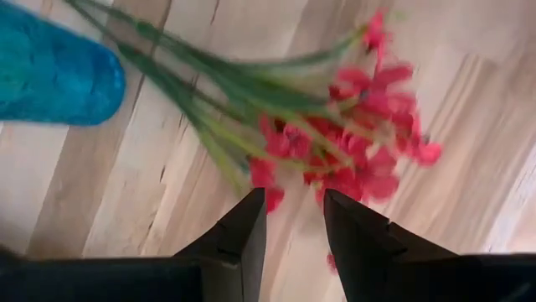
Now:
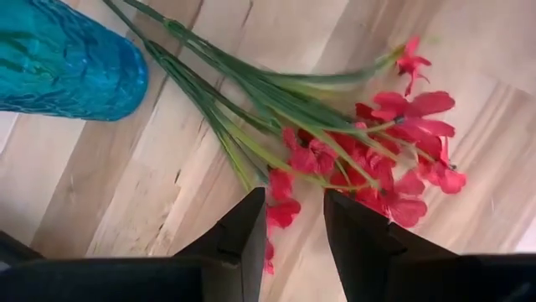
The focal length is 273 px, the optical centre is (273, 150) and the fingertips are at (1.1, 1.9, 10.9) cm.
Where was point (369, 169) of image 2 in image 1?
[346, 149]
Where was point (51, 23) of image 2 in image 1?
[16, 31]
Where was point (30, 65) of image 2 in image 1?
out of view
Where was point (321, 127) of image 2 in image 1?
[292, 111]
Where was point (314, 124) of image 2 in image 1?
[285, 108]
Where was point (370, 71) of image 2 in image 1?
[335, 51]
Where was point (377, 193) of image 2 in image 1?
[354, 173]
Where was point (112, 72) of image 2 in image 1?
[85, 77]
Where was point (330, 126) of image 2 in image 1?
[301, 108]
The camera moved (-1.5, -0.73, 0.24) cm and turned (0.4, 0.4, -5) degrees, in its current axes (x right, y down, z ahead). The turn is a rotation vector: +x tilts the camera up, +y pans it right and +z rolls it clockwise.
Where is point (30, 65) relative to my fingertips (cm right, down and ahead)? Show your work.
Match in image 1: out of view, so can't triangulate
Depth ≈ 12.0 cm
Right of the camera = (x - centre x) · depth / focal length = (30 - 273) · 12.0 / 273 = -10.7 cm
Down from the camera = (y - centre y) · depth / focal length = (65 - 150) · 12.0 / 273 = -3.7 cm
Offset = (right, down, depth) - fingertips = (-10.7, -3.7, 12.0) - (1.1, 1.9, 10.9) = (-11.8, -5.6, 1.1) cm
Between the fingers? no
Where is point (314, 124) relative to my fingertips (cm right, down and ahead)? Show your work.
Match in image 1: (285, 108)
Lens distortion: small
Corrected for the turn = (285, 108) rotated by (-0.4, -0.4, 5) degrees = (287, 111)
Parallax in x = 287 - 314 = -27 px
Pixels from centre = 287 - 273 = 14 px
Depth = (focal length · move right - pixels from centre · move ahead) / parallax = (273 · (-1.5) - 14 · 0.24) / (-27) = (-409.5 - 3.36) / (-27) = -412.86 / (-27) = 15.3 cm
Right of the camera = (x - centre x) · depth / focal length = (314 - 273) · 15.3 / 273 = 2.3 cm
Down from the camera = (y - centre y) · depth / focal length = (124 - 150) · 15.3 / 273 = -1.5 cm
Offset = (right, down, depth) - fingertips = (2.3, -1.5, 15.3) - (1.1, 1.9, 10.9) = (1.2, -3.4, 4.4) cm
Between the fingers? no
